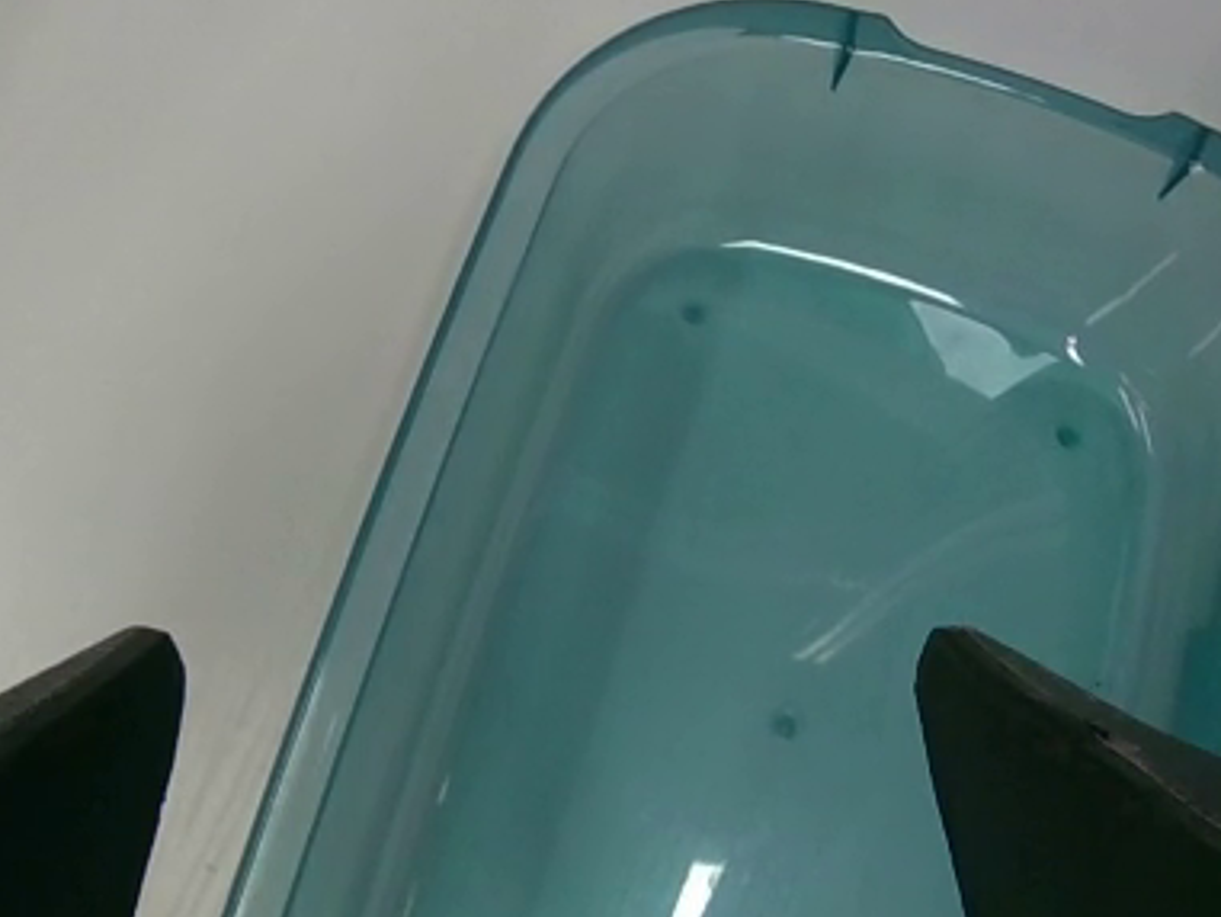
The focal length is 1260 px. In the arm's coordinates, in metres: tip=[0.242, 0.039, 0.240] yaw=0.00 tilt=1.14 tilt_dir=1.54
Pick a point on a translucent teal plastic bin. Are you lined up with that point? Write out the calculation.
Translucent teal plastic bin: at (850, 338)
Spot straight below the gripper: (505, 762)
Gap right in the image ≈ 0.110 m
Gap up in the image ≈ 0.135 m
Image right, in the arm's axes = (cos(yaw), sin(yaw)) = (cos(0.00), sin(0.00)) = (1.000, 0.000)
Image up, in the arm's axes = (-sin(yaw), cos(yaw)) = (0.000, 1.000)
Move = gap right * image right + gap up * image up = 0.110 * (1.000, 0.000) + 0.135 * (0.000, 1.000) = (0.110, 0.135) m
Target = tip + move = (0.242, 0.039) + (0.110, 0.135) = (0.352, 0.174) m
Distance to move = sqrt(0.110^2 + 0.135^2) = 0.174 m
Lined up (within 0.02 m)? 0.174 >= 0.02, so no
